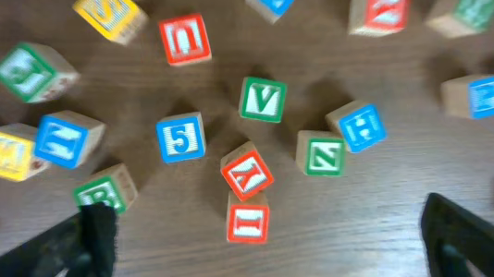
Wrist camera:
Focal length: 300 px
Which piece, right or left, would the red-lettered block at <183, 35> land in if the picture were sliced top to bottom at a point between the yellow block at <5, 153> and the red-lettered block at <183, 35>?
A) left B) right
B
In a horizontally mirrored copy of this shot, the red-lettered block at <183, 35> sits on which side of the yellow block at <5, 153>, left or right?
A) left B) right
A
